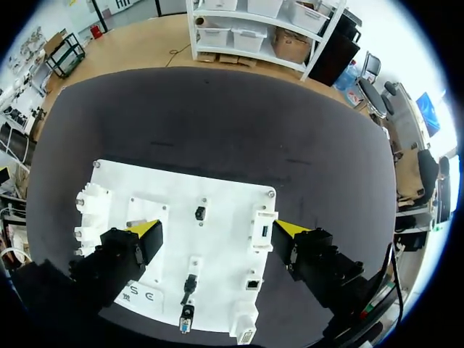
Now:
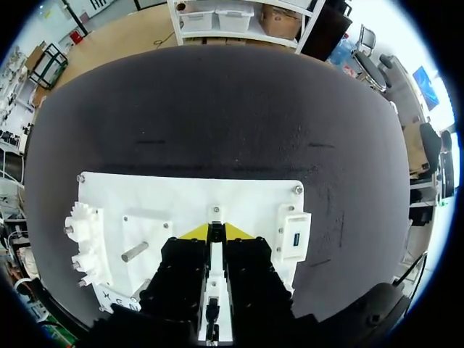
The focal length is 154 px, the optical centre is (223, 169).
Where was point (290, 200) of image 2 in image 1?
[263, 201]
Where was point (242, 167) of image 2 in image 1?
[229, 171]
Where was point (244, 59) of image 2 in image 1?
[244, 85]
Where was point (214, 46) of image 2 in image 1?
[222, 70]
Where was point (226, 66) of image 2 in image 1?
[228, 90]
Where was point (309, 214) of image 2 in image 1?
[276, 212]
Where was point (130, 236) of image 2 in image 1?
[133, 214]
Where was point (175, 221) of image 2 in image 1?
[172, 205]
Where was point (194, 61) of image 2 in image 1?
[203, 82]
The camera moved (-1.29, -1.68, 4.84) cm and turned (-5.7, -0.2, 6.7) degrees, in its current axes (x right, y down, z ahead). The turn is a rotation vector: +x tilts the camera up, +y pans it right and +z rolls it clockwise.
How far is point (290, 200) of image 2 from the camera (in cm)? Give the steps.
In image 1: (263, 201)
Lens distortion: too large to triangulate
Depth ≈ 15.0 cm
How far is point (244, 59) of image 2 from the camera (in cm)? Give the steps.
In image 1: (244, 85)
Lens distortion: too large to triangulate
Depth ≈ 18.8 cm
